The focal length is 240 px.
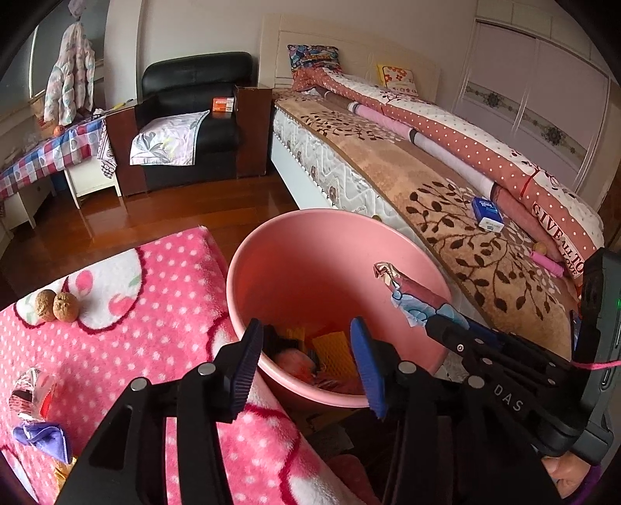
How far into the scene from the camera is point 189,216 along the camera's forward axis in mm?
1075

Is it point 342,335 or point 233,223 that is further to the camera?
point 233,223

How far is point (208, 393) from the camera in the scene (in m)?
0.07

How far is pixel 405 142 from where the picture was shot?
2.148 feet

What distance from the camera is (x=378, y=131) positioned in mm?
708

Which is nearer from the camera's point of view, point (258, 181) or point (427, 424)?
point (427, 424)

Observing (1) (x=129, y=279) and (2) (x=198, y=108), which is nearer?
(1) (x=129, y=279)

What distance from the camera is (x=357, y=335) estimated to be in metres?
0.11

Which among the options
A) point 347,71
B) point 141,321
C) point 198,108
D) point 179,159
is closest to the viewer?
point 141,321

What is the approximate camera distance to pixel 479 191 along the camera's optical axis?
1.575ft

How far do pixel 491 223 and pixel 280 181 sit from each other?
1.21 meters

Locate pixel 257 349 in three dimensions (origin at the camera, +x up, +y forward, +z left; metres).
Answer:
(-0.040, 0.105, 0.024)

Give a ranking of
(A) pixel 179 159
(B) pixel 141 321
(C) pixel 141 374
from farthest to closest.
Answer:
(A) pixel 179 159 > (B) pixel 141 321 > (C) pixel 141 374

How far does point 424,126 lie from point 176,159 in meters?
1.14

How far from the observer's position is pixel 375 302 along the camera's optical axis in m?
0.35

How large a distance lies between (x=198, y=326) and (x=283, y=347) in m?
0.18

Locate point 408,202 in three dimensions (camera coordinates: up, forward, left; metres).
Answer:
(0.118, 0.429, -0.195)

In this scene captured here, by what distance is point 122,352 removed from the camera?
163 millimetres

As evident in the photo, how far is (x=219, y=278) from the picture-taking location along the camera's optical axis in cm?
24.1

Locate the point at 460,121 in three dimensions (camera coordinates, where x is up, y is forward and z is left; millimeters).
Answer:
(404, 488, -430)

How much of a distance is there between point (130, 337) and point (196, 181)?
4.177 ft

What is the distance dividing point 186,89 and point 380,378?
5.999ft

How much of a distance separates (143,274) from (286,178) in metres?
1.01
